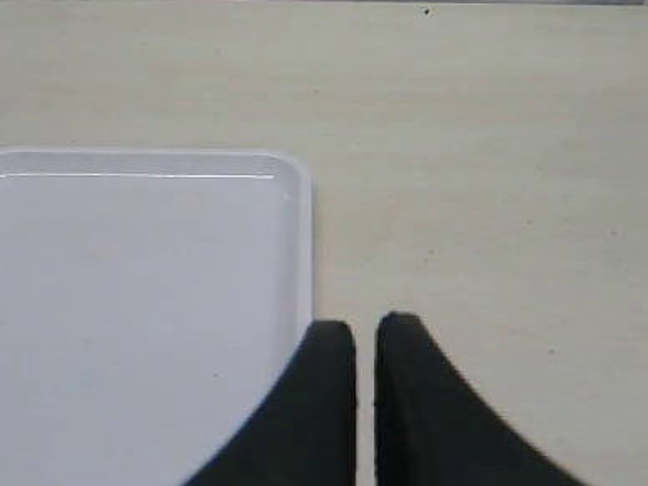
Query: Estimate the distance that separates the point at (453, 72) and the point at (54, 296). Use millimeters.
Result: 278 mm or so.
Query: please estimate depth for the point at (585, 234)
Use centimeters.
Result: 37.6 cm or so.
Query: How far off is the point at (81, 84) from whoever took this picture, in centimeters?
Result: The camera is 46.5 cm from the point at (81, 84).
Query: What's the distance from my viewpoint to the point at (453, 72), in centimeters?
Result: The point at (453, 72) sits about 49.6 cm away.
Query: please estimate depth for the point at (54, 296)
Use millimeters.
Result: Roughly 331 mm from the viewpoint.
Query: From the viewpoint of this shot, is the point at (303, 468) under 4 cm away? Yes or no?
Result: no
